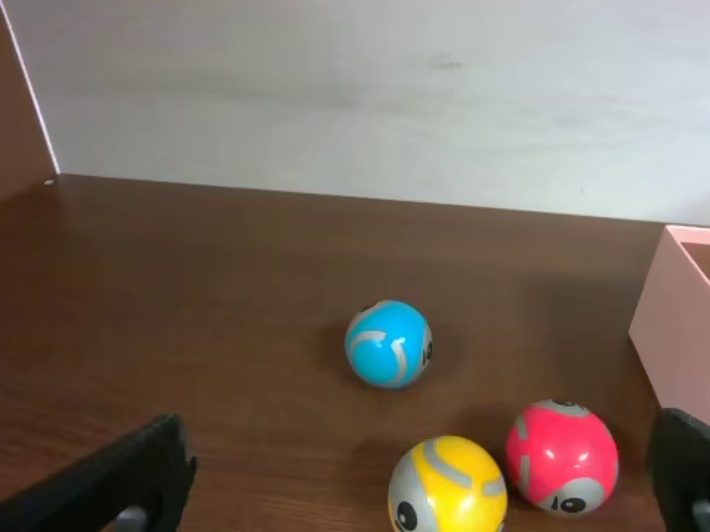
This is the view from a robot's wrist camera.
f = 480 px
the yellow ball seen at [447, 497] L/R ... right
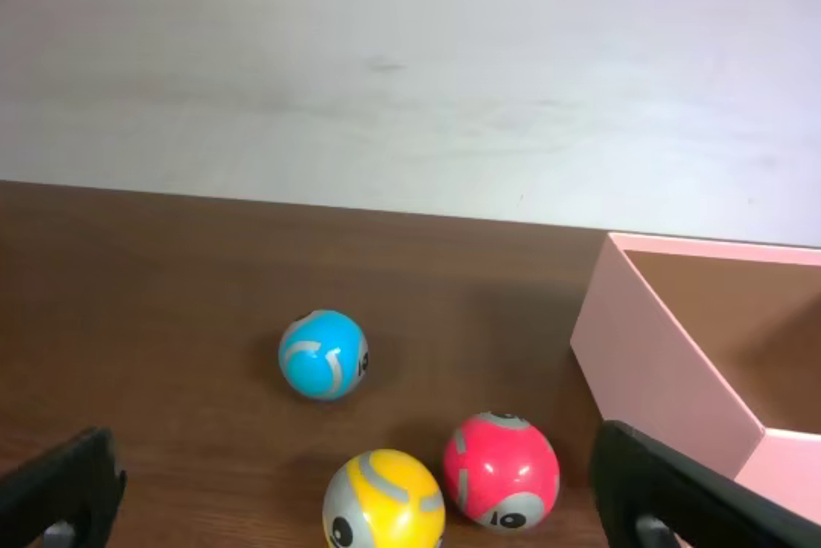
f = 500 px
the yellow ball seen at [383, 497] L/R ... right
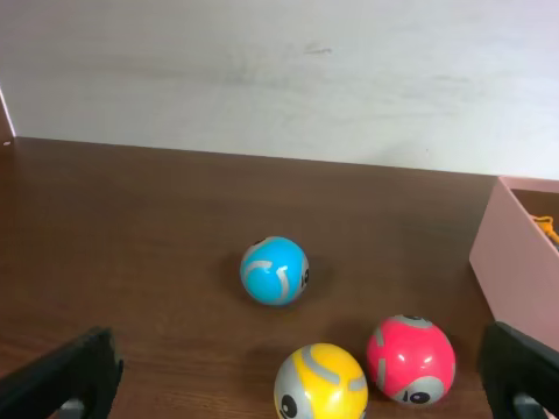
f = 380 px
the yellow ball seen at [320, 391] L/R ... right
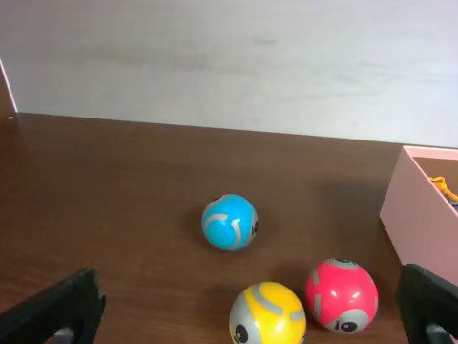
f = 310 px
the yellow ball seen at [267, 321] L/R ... right
